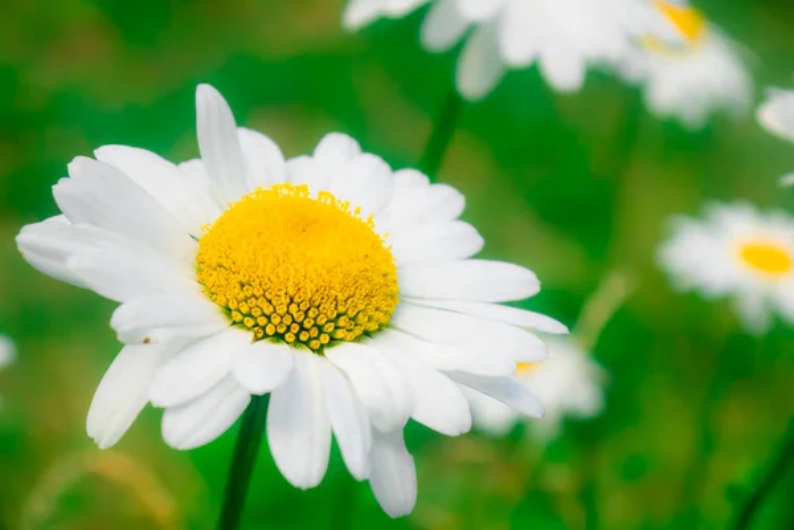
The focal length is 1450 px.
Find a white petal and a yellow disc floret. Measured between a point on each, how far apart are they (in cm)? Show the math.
White petal: at (498, 314), depth ≈ 13.6 cm
Yellow disc floret: at (299, 266), depth ≈ 13.2 cm
Difference across the image ≈ 1.9 cm
Depth difference = 13.6 - 13.2 = 0.4 cm
Distance = √(difference across the image² + depth difference²) = √(1.9² + 0.4²) = 1.9 cm
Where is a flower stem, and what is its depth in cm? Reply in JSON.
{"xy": [441, 135], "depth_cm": 17.1}
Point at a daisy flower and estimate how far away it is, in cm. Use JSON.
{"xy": [287, 300], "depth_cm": 13.0}
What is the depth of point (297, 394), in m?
0.121
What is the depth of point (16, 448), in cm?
22.8
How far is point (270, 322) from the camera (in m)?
0.129
